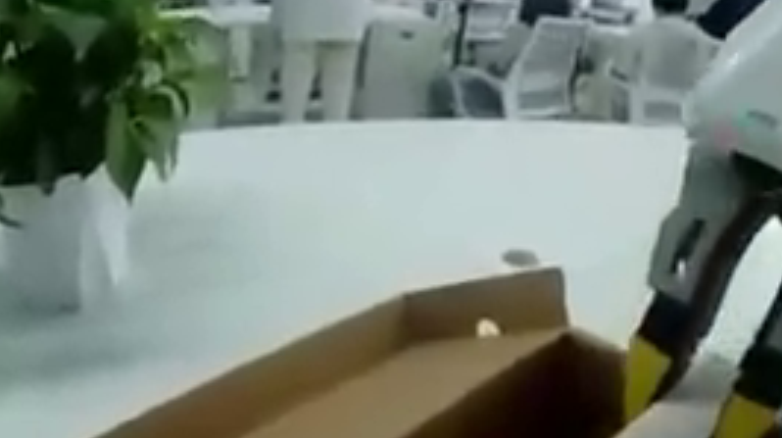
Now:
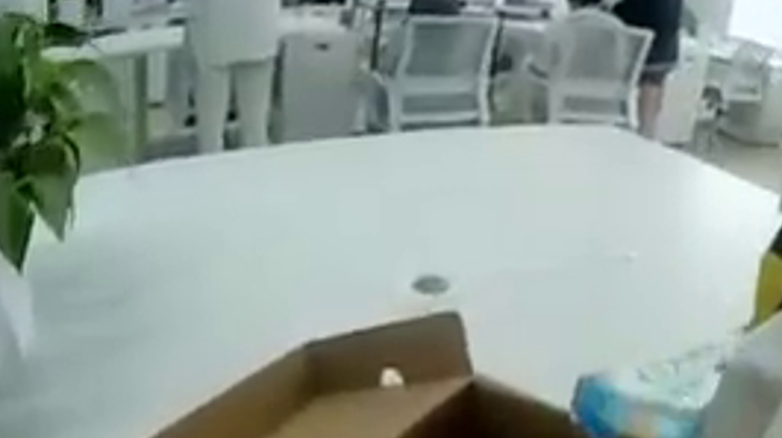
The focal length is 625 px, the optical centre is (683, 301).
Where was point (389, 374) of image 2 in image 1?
[485, 324]
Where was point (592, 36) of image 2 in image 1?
[674, 44]
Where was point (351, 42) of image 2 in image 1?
[435, 33]
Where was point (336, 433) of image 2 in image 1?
[429, 373]
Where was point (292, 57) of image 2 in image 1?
[376, 43]
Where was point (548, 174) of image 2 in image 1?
[631, 170]
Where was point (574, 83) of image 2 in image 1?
[655, 89]
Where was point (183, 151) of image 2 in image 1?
[267, 122]
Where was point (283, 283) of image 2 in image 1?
[376, 245]
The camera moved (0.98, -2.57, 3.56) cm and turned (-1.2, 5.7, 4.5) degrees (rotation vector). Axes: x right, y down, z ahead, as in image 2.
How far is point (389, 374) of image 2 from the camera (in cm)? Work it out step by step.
Same point in image 1: (485, 324)
Lens distortion: too large to triangulate
Depth: about 36.1 cm
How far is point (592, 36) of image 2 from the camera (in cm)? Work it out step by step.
Same point in image 1: (674, 44)
Lens distortion: too large to triangulate
Depth: about 291.7 cm
